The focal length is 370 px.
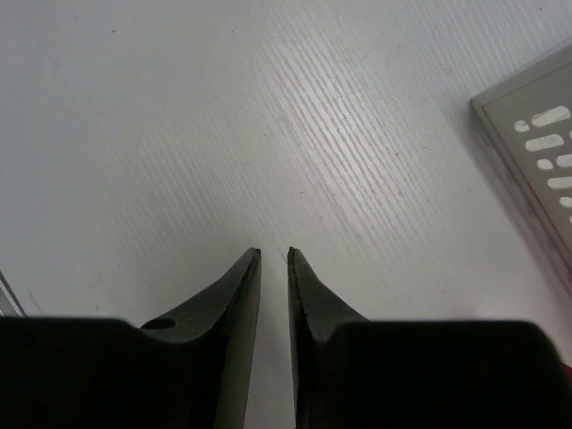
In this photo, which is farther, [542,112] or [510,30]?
[510,30]

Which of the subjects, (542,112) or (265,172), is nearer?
(542,112)

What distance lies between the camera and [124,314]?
0.226 metres

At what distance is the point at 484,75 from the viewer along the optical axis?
22.1 centimetres

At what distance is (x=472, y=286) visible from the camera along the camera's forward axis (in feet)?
0.734

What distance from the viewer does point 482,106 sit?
0.698ft

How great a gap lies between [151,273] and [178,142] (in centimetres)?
8.1

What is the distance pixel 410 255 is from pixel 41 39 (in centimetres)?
25.8

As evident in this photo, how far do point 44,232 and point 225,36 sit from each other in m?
0.163

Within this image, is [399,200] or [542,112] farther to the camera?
[399,200]

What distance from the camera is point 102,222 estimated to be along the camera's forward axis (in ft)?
0.738

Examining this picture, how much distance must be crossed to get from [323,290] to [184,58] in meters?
0.181

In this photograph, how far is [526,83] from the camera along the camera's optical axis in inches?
6.85

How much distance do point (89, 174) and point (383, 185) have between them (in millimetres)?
178

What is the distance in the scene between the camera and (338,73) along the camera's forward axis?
0.726 ft

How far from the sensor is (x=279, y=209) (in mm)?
224

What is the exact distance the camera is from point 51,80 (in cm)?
22.3

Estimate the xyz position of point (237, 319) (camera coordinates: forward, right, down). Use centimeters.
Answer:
(8.5, -1.1, 2.4)

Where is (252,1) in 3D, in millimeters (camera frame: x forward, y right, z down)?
(221, -20, -128)

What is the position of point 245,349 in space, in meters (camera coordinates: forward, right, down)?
(0.102, -0.011, 0.038)
